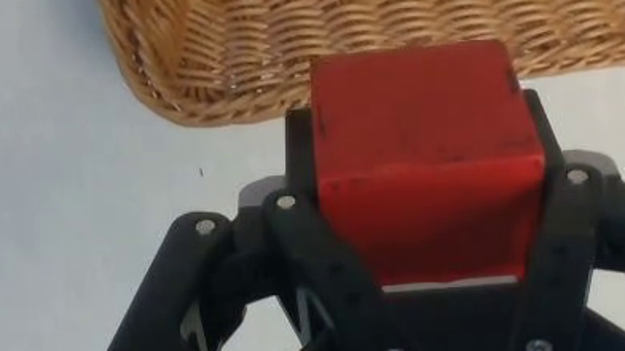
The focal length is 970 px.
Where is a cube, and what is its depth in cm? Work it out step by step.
Position in the image: (423, 161)
Edges: (316, 176), (545, 157)
Span in the image = √((545 − 316)² + (176 − 157)²) = 230 px
Real span ≈ 4.2 cm
Depth = focal length × real span ÷ span in the image = 970 × 4.2 ÷ 230 = 17.7 cm
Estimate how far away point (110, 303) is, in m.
0.576
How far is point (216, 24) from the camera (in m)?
0.423
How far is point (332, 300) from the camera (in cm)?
14.9
